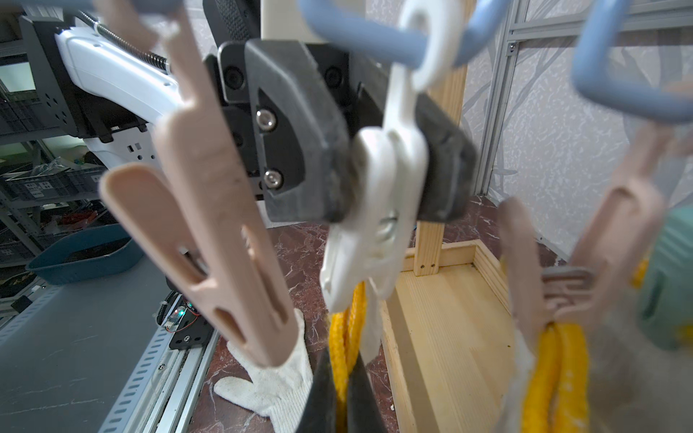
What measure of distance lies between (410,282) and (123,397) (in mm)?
518

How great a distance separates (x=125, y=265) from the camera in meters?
0.628

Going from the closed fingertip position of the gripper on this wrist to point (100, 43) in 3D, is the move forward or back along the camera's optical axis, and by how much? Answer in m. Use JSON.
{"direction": "forward", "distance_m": 0.131}

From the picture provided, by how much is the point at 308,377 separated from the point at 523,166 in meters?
0.672

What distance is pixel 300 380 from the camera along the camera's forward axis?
1.183ft

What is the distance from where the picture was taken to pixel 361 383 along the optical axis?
0.074m

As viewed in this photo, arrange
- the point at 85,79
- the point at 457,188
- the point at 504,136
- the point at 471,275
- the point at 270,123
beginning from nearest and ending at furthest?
1. the point at 457,188
2. the point at 270,123
3. the point at 85,79
4. the point at 471,275
5. the point at 504,136

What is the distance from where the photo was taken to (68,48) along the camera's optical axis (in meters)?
0.231

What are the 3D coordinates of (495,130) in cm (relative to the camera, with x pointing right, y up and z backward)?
(44.0, 22.9, -68.2)

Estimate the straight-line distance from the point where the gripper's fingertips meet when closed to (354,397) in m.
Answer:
0.026

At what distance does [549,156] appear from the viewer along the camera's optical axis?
0.547 meters

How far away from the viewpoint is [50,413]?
0.376 metres

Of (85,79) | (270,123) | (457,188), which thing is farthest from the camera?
(85,79)

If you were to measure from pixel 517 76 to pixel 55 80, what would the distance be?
82.9 centimetres

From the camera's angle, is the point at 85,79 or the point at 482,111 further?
the point at 482,111

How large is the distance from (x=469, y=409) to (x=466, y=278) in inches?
8.91

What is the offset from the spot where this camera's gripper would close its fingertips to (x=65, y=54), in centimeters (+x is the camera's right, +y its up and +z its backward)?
(-26.5, 19.8, -14.0)

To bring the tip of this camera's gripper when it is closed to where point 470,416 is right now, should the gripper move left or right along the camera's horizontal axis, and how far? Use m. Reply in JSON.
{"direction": "right", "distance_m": 0.169}

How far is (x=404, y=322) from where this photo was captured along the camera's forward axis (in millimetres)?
427

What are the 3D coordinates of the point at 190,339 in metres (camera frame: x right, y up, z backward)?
(-0.270, -0.205, -0.442)

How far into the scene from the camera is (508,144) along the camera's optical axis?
65.7 centimetres

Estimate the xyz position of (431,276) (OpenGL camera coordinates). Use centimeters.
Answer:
(19.1, -11.2, -50.2)

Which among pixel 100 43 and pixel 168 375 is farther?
pixel 168 375

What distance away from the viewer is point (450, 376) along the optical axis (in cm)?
35.0

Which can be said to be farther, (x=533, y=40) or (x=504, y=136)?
(x=504, y=136)

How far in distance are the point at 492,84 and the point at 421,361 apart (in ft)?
2.162
